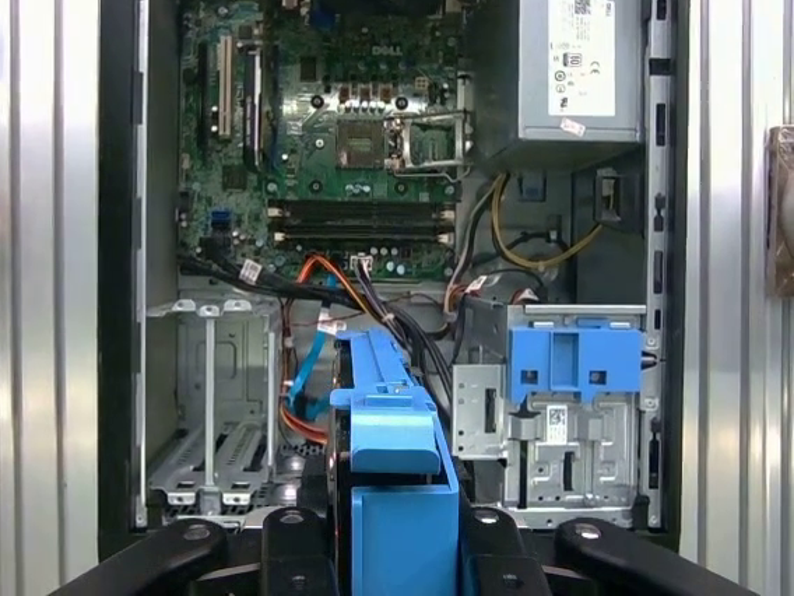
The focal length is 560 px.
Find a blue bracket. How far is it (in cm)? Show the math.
Position in the image: (593, 358)
Edge pixels: (509, 362), (640, 360)
Span in the image = √((640 − 509)² + (362 − 360)²) = 131 px
Actual span ≈ 8.2 cm
Distance from the camera = focal length × actual span ÷ span in the image = 560 × 8.2 ÷ 131 = 35.1 cm
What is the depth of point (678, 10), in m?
0.34
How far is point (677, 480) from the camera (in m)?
0.34
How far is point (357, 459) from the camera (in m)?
0.11
